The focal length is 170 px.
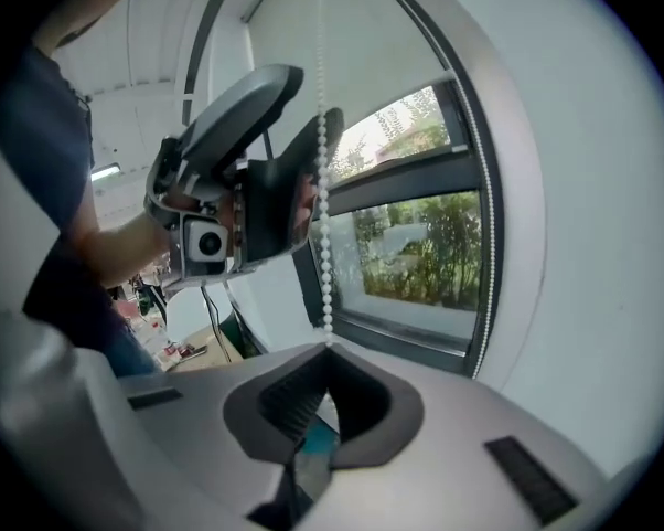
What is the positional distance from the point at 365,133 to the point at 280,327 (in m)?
0.952

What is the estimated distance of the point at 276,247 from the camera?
117mm

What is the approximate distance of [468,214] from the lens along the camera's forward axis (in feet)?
1.406

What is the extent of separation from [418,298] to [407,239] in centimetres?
28.0

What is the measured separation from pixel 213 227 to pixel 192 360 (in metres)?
0.911

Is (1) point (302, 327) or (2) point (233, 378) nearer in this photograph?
(2) point (233, 378)

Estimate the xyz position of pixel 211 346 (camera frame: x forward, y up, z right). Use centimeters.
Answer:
(71.1, -42.4, -63.1)

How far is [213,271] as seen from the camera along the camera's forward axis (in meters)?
0.108

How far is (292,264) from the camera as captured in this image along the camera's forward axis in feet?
2.640

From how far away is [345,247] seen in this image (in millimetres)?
909

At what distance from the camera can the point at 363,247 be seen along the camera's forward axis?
83.5cm

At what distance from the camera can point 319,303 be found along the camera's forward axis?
0.927 meters

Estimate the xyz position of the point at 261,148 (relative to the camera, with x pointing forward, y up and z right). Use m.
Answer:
(0.644, 0.544, -0.327)

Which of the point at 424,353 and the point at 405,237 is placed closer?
the point at 424,353

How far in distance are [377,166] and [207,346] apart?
1091 millimetres

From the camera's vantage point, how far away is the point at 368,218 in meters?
0.749

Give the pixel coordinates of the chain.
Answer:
[323, 198]

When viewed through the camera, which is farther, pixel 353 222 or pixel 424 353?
pixel 353 222
